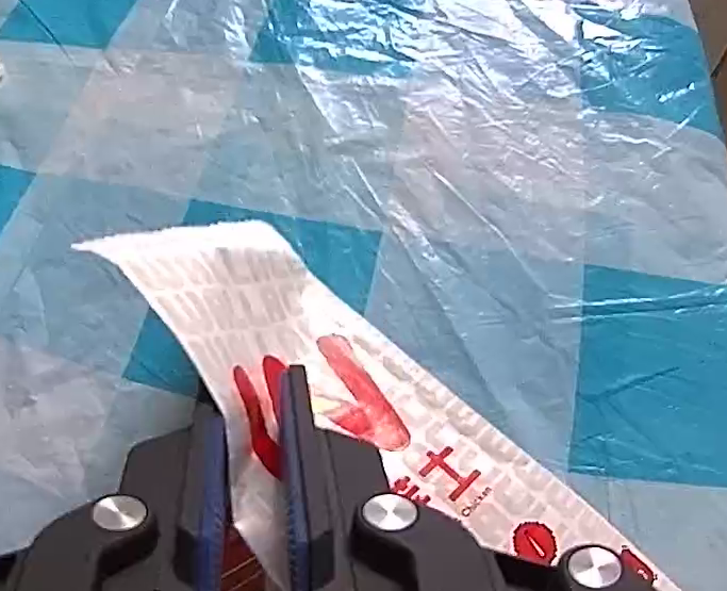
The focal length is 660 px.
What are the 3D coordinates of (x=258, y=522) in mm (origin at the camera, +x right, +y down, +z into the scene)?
(-17, 39, 106)

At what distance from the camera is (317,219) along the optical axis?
175 mm

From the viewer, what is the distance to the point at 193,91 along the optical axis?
0.196 meters

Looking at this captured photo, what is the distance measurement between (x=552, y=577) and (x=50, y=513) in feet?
0.381

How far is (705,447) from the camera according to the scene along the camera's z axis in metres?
0.145

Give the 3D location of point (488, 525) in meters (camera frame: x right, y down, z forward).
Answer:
(0.026, 0.046, 0.125)

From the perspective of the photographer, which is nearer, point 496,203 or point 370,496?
point 370,496

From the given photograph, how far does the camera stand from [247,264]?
0.467ft

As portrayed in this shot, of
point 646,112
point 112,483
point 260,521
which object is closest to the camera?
point 260,521

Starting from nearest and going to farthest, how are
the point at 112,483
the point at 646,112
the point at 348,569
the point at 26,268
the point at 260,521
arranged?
1. the point at 348,569
2. the point at 260,521
3. the point at 112,483
4. the point at 26,268
5. the point at 646,112

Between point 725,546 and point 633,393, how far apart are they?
0.047 m

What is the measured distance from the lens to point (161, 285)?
4.87 inches

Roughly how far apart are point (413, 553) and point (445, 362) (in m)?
0.084

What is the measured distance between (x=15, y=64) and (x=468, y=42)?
16.3 centimetres

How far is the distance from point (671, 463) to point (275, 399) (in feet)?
0.317

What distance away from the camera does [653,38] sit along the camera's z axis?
0.208 metres

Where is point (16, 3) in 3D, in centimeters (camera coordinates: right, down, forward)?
(-13.9, -11.8, 22.0)

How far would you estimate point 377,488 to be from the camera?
0.301ft

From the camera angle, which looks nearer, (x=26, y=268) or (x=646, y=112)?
(x=26, y=268)

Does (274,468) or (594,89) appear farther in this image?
(594,89)

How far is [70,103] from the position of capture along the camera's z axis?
0.639 ft

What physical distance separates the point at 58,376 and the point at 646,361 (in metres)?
0.149

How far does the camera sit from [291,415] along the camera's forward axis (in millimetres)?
106
